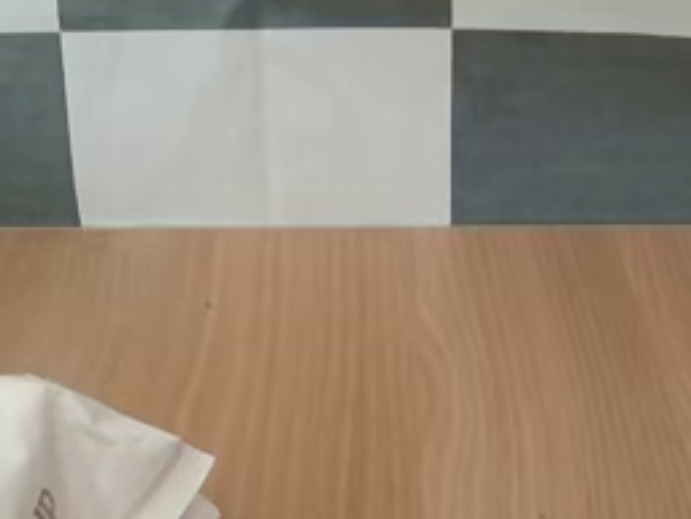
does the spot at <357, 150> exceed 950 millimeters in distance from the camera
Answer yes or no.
No

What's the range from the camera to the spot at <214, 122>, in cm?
43.2 centimeters

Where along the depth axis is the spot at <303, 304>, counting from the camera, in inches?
15.4 inches

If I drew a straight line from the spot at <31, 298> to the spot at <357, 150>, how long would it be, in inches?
5.5 inches

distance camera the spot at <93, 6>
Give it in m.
0.418 meters

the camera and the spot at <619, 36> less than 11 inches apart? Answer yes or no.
No

